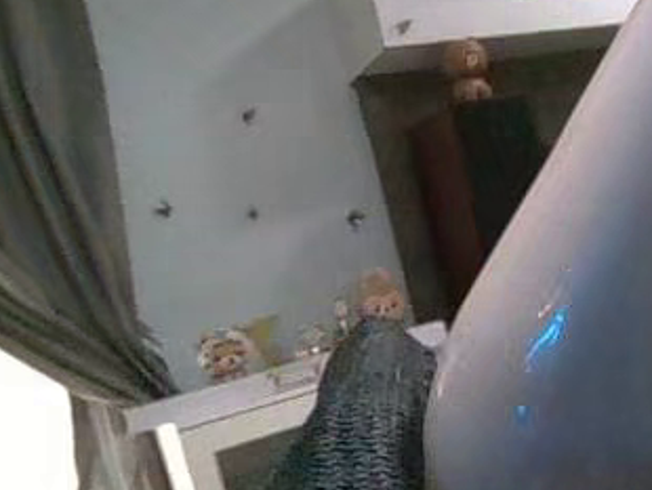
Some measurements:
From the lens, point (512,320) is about 6.7 cm away.
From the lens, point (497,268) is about 7.3 cm away.
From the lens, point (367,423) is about 7.2 cm away.
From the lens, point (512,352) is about 6.6 cm away.
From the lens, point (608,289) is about 6.3 cm away.
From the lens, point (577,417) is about 6.3 cm away.
